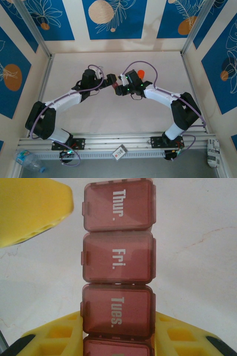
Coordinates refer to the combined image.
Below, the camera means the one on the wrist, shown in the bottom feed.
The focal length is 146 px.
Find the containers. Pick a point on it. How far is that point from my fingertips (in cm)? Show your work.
Where the fingertips would meet: pixel (119, 318), depth ≈ 9.4 cm
Containers: pixel (117, 270), depth ≈ 7.6 cm
Forward = object depth − fingertip depth = 7.6 − 9.4 = -1.8 cm
Right of the fingertips ≈ -0.1 cm
Down from the fingertips ≈ -3.2 cm
Straight-line distance = √(forward² + right² + down²) = √((-1.8)² + (-0.1)² + (-3.2)²) = 3.7 cm
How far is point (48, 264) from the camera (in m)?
0.291
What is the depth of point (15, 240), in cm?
8.4
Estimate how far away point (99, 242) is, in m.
0.078
